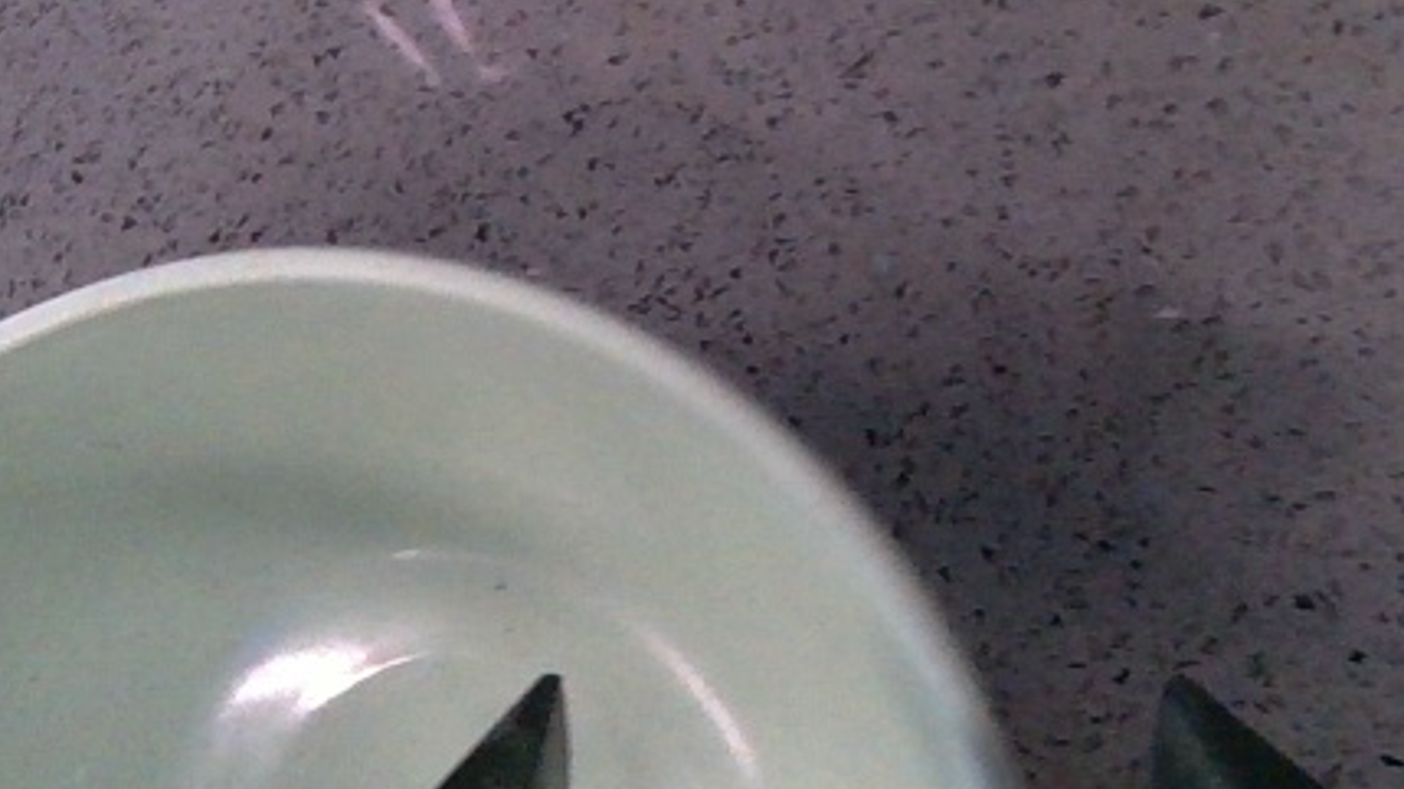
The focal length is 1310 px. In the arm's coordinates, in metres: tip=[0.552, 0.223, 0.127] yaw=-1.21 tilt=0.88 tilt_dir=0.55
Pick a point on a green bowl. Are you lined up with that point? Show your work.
Green bowl: at (129, 617)
Going straight down, the gripper lands at: (842, 718)
Gap right in the picture ~ -0.091 m
Gap up in the picture ~ 0.016 m
Picture right, in the arm's axes = (cos(yaw), sin(yaw)) = (cos(-1.21), sin(-1.21)) = (0.353, -0.936)
Picture up, in the arm's axes = (-sin(yaw), cos(yaw)) = (0.936, 0.353)
Move = gap right * picture right + gap up * picture up = -0.091 * (0.353, -0.936) + 0.016 * (0.936, 0.353) = (-0.017, 0.091) m
Goal = tip + move = (0.552, 0.223) + (-0.017, 0.091) = (0.535, 0.314) m
Length of the move = sqrt((-0.017)**2 + 0.091**2) = 0.093 m
Lined up (within 0.02 m)? 0.093 >= 0.02, so no
